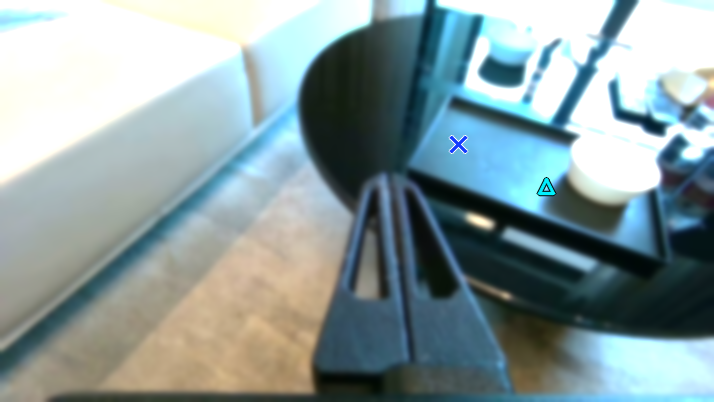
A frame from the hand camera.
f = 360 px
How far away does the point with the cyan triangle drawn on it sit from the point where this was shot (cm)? 55 cm
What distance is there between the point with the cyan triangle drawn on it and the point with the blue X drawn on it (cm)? 15 cm
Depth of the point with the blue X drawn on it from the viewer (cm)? 61 cm
